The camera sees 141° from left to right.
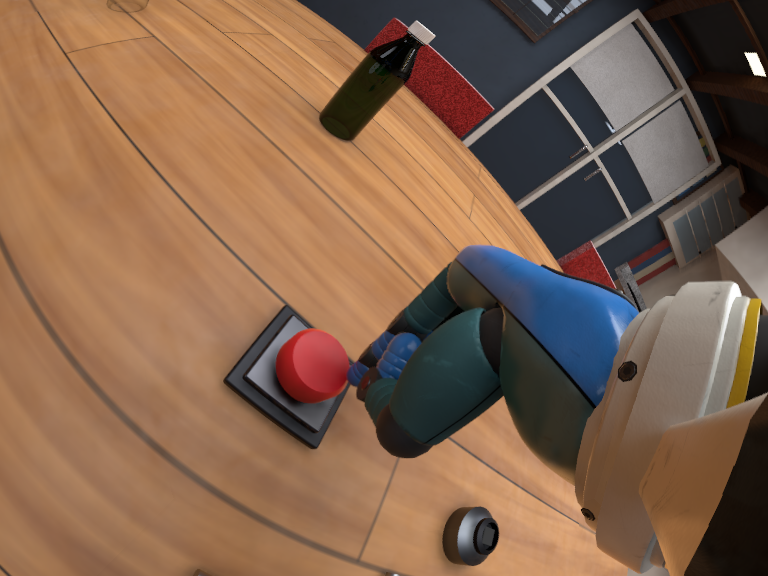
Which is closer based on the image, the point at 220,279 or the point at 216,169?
the point at 220,279

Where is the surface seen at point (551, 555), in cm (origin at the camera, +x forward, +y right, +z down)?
(26.0, 22.2, 35.4)

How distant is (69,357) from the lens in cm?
10.0

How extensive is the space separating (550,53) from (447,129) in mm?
2410

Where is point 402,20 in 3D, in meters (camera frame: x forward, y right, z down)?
(2.191, 0.176, -2.547)

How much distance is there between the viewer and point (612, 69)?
1716 millimetres

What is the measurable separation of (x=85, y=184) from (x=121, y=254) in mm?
68

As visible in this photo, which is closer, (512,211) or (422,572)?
(422,572)

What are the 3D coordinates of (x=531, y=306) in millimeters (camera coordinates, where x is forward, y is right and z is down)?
(71, 37, 5)

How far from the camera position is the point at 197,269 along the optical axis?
17.8 cm

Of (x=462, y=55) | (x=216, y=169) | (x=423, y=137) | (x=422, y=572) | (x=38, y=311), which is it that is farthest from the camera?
(x=462, y=55)

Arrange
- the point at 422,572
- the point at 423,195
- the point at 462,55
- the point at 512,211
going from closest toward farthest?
the point at 422,572, the point at 423,195, the point at 512,211, the point at 462,55

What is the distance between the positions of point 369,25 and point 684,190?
3.615 m

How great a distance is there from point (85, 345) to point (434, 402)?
17.5cm

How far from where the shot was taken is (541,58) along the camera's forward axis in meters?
2.016

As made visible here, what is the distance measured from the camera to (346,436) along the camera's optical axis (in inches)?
7.62

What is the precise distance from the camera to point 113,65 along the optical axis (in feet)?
0.572

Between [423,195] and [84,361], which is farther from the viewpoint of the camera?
[423,195]

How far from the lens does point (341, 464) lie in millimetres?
180

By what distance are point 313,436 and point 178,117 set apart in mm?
291

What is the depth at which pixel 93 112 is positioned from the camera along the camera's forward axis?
15.0cm

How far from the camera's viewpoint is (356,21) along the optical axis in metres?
2.300

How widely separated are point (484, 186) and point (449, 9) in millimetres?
2648
